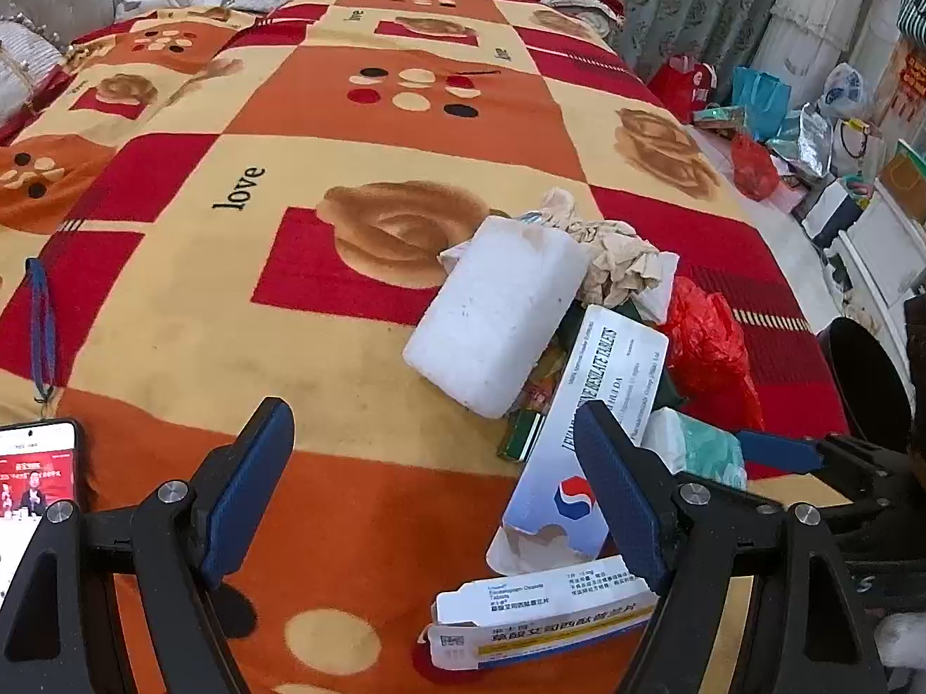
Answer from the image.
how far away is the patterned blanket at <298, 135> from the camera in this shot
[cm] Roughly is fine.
35
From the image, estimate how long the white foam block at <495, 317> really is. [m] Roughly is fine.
0.09
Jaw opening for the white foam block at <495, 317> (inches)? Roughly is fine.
2
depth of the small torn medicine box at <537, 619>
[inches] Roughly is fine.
5
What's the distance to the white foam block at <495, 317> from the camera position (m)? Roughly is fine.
0.18
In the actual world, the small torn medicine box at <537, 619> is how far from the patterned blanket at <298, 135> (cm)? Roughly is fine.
38
